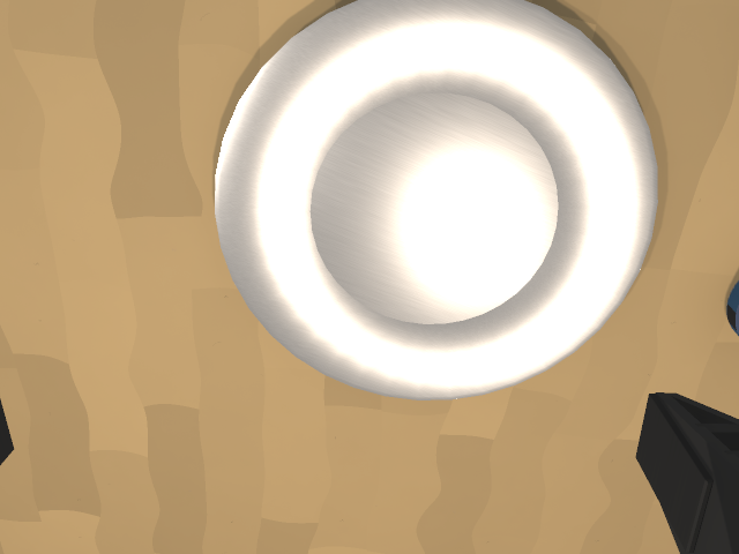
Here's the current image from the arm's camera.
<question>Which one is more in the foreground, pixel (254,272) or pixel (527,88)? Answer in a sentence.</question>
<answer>Pixel (527,88) is closest.</answer>
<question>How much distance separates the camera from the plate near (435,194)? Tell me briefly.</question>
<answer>About 14.8 inches.</answer>
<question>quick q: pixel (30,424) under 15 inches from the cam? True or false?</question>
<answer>False</answer>
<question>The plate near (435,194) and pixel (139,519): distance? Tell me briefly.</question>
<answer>Roughly 14.3 inches.</answer>
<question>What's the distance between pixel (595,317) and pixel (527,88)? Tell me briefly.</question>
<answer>6.0 inches or so.</answer>
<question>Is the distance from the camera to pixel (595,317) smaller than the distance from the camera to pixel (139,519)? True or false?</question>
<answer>True</answer>
